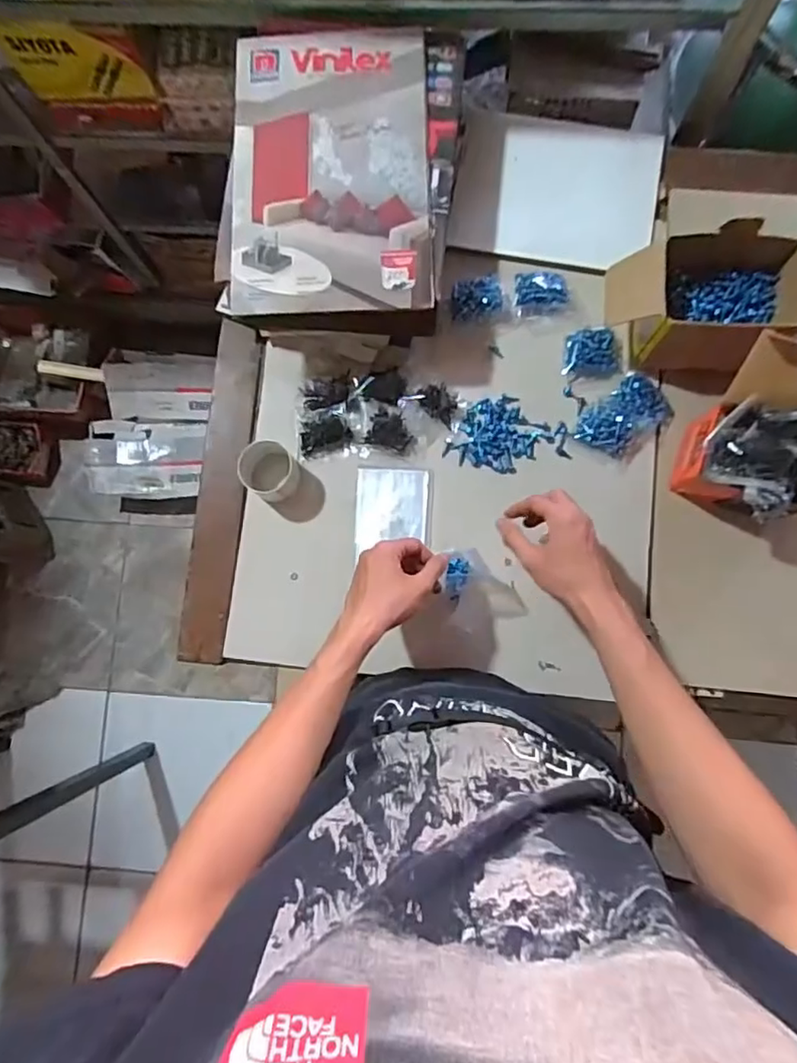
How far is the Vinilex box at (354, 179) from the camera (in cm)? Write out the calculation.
Edges: (353, 29), (354, 329)
Real span ≈ 33.0 cm
Apparent span = √((354 - 353)² + (329 - 29)²) = 300 px
Focal length ≈ 590 px
Distance from the camera = focal length · real span / apparent span = 590 · 33.0 / 300 = 64.9 cm
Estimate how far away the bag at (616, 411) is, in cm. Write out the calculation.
Edges: (575, 442), (657, 384)
Real span ≈ 11.6 cm
Apparent span = √((657 - 575)² + (442 - 384)²) = 100 px
Distance from the camera = focal length · real span / apparent span = 590 · 11.6 / 100 = 68.4 cm
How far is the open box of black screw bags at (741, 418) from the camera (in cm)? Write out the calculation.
Edges: (765, 329), (765, 519)
Real span ≈ 19.9 cm
Apparent span = 519 - 329 = 190 px
Distance from the camera = focal length · real span / apparent span = 590 · 19.9 / 190 = 61.8 cm
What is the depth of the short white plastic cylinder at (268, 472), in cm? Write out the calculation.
Edges: (269, 440), (269, 504)
Real span ≈ 7.3 cm
Apparent span = 504 - 440 = 64 px
Distance from the camera = focal length · real span / apparent span = 590 · 7.3 / 64 = 67.3 cm
